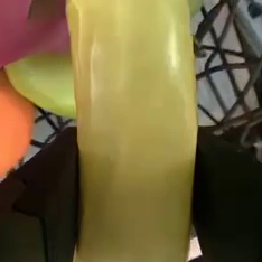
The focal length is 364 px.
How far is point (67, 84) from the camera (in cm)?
17.9
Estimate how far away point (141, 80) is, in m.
0.08
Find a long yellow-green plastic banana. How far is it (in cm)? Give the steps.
Location: (133, 87)
Endpoints: (75, 76), (194, 75)
Size in the image = √((194 - 75)² + (76 - 75)²) = 119 px
Actual size ≈ 2.8 cm
Distance = focal length · actual size / size in the image = 364 · 2.8 / 119 = 8.6 cm
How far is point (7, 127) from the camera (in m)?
0.20
